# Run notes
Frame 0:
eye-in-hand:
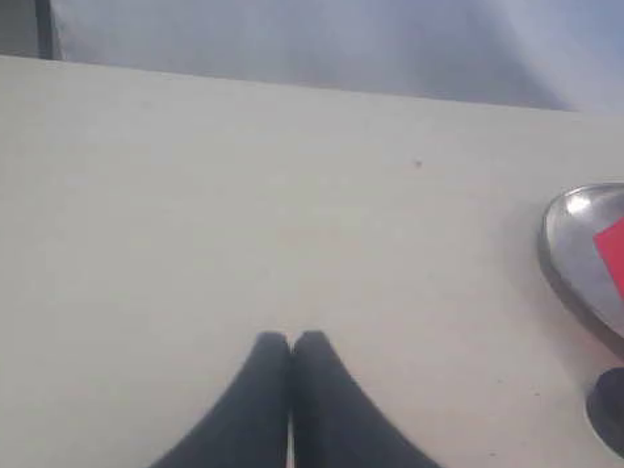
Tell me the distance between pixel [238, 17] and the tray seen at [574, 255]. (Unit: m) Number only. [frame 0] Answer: 0.715
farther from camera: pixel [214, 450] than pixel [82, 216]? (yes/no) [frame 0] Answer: No.
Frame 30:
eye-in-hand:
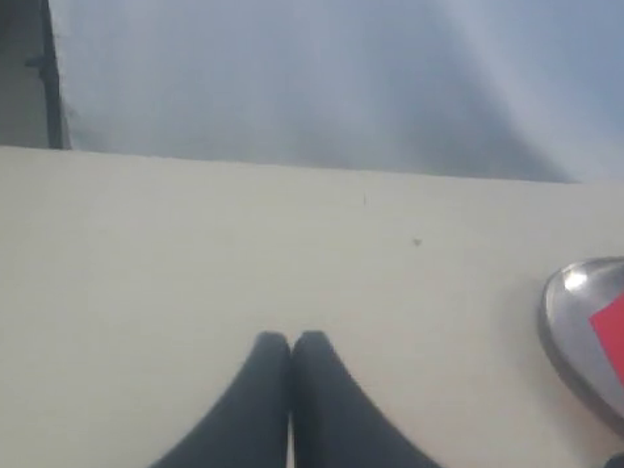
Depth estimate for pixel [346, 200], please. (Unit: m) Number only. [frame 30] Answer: 0.680
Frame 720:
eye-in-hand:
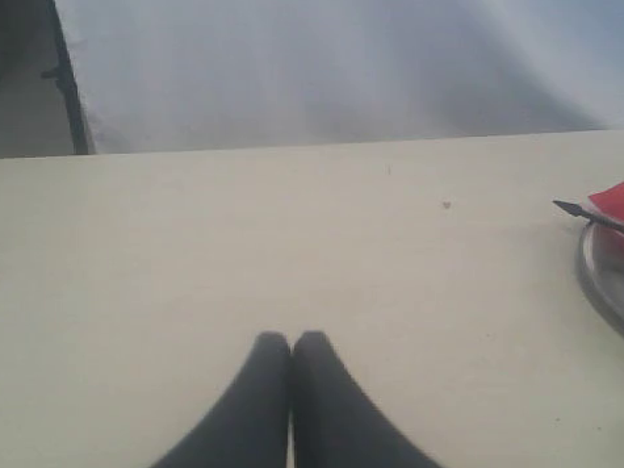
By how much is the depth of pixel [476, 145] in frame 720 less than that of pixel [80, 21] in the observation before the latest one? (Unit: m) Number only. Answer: 0.261
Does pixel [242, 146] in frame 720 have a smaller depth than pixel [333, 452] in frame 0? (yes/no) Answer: No.
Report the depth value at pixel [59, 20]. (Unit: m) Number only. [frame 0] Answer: 1.027
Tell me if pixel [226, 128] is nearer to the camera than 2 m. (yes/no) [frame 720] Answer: Yes.
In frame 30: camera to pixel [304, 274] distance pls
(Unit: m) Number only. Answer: 0.545
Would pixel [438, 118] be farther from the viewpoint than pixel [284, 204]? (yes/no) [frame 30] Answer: Yes.
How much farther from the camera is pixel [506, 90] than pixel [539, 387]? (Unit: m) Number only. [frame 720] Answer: 0.749
